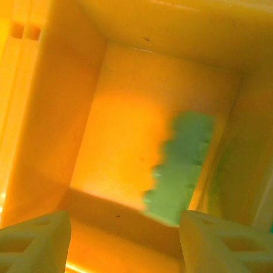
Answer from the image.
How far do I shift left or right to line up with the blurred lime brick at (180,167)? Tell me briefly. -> Should be 40 millimeters to the right.
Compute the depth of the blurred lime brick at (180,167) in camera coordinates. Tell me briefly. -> Estimated at 158 millimeters.
